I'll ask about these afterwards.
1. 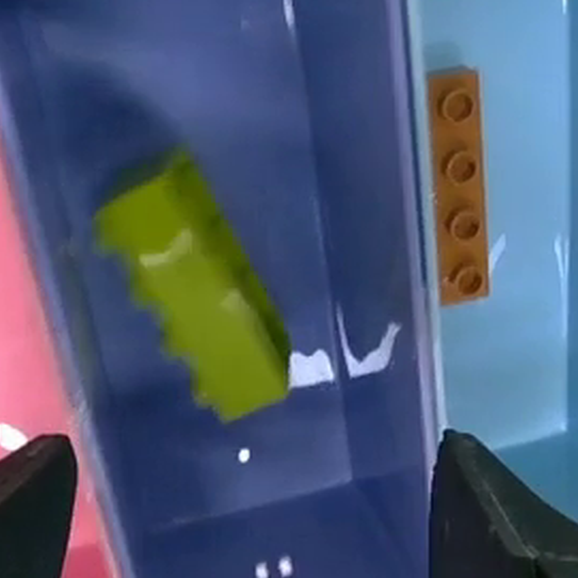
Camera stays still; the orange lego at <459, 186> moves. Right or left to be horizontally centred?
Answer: Left.
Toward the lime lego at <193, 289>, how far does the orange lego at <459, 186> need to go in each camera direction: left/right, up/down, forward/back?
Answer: 68 mm to the left, then 30 mm down, then 28 mm back.
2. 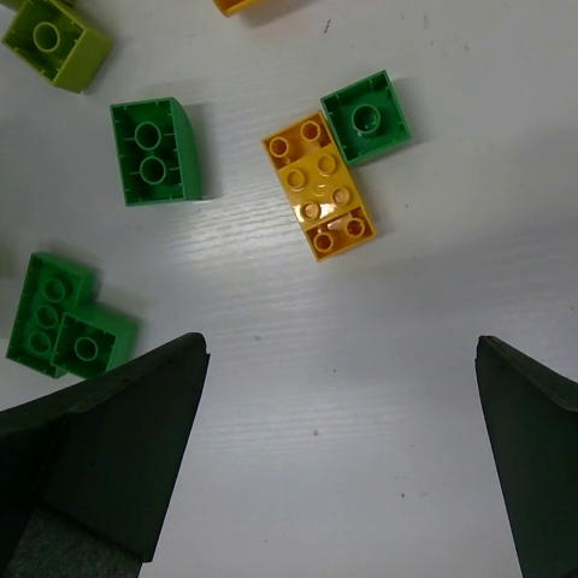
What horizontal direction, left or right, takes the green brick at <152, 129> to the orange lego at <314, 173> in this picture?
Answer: Right.
